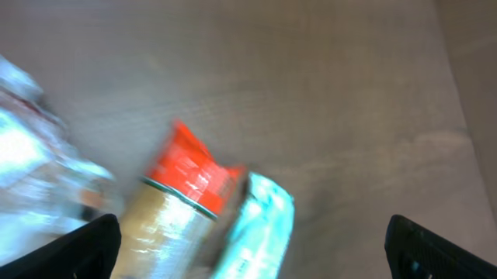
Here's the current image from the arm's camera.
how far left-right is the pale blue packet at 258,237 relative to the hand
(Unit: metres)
0.01 to the right
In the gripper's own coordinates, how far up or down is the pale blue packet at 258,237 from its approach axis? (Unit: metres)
0.14 down
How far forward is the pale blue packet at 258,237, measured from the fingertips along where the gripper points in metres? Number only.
0.13
